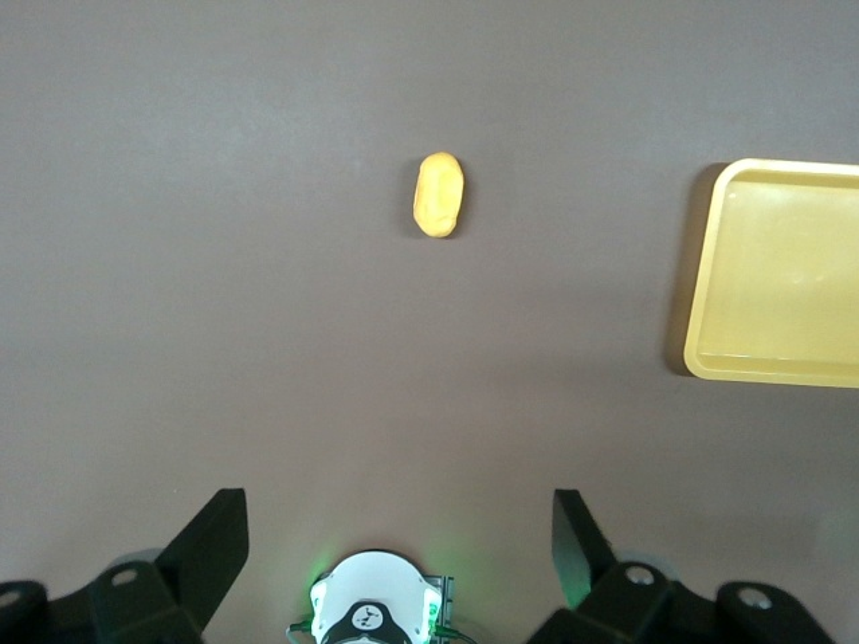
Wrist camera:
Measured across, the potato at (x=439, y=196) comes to 5.3 centimetres.
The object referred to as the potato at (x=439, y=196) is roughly 9.2 centimetres long.
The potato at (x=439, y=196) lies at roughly 56.1 centimetres from the camera.
